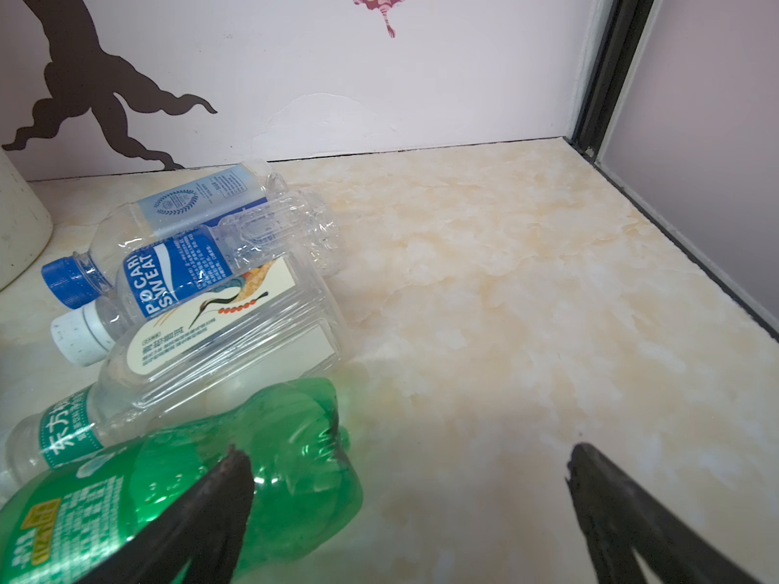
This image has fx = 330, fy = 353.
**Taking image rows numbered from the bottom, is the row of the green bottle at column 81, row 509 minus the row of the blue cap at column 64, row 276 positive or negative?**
Negative

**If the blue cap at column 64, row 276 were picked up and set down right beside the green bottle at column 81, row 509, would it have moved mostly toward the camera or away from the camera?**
Toward the camera

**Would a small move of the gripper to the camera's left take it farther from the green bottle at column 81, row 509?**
No

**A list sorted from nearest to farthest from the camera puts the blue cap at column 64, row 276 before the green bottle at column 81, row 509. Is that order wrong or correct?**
Wrong

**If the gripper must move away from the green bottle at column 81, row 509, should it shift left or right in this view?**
Right

